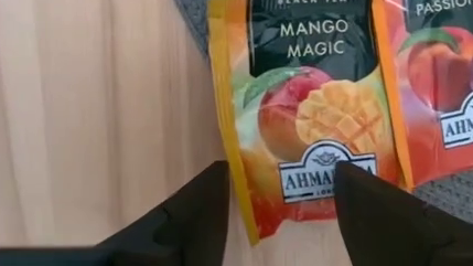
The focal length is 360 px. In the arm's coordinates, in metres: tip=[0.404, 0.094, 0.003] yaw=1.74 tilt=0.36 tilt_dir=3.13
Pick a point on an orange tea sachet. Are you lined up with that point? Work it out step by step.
Orange tea sachet: pixel (464, 4)
Where the gripper would land: (283, 178)
Error right in the picture ≈ 0.062 m
Error up in the picture ≈ 0.055 m
Picture right, in the arm's axes = (cos(yaw), sin(yaw)) = (cos(1.74), sin(1.74)) = (-0.168, 0.986)
Picture up, in the arm's axes = (-sin(yaw), cos(yaw)) = (-0.986, -0.168)
Move = error right · picture right + error up · picture up = 0.062 · (-0.168, 0.986) + 0.055 · (-0.986, -0.168) = (-0.065, 0.052) m
New position = tip + move = (0.404, 0.094) + (-0.065, 0.052) = (0.339, 0.146) m
Length of the move = √((-0.065)² + 0.052²) = 0.083 m
Lined up (within 0.02 m)? 0.083 ≥ 0.02, so no
